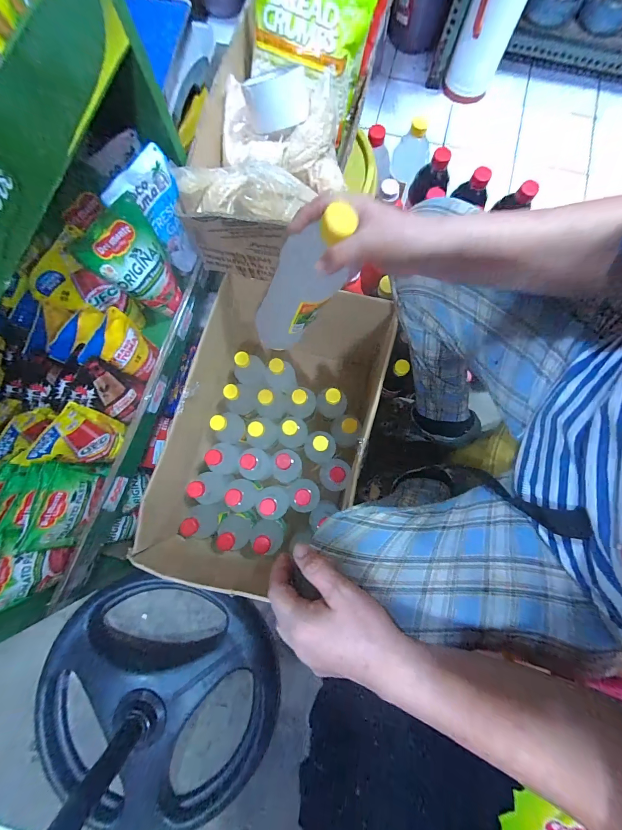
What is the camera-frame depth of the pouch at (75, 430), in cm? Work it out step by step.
Edges: (11, 457), (117, 455)
True size across the line of sight ≈ 13.3 cm
Size in pixels = √((117 − 11)² + (457 − 455)²) = 106 px
Focal length ≈ 320 px
Distance = focal length × true size / size in pixels = 320 × 13.3 / 106 = 40.2 cm
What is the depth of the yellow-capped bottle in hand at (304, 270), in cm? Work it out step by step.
Edges: (339, 201), (280, 350)
True size across the line of sight ≈ 21.1 cm
Size in pixels = √((339 − 280)² + (350 − 201)²) = 160 px
Distance = focal length × true size / size in pixels = 320 × 21.1 / 160 = 42.2 cm
